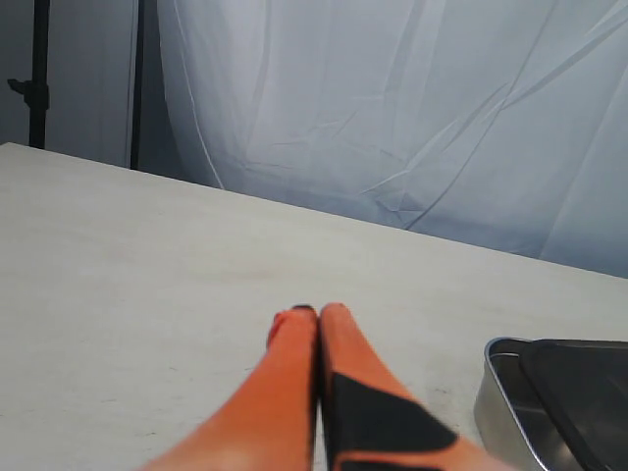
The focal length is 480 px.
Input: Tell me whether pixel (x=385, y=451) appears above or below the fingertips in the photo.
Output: Below
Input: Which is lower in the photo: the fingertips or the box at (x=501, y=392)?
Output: The box at (x=501, y=392)
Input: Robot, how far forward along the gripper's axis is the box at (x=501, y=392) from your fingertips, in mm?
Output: 189 millimetres
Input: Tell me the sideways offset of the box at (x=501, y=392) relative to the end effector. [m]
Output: Right 0.138 metres
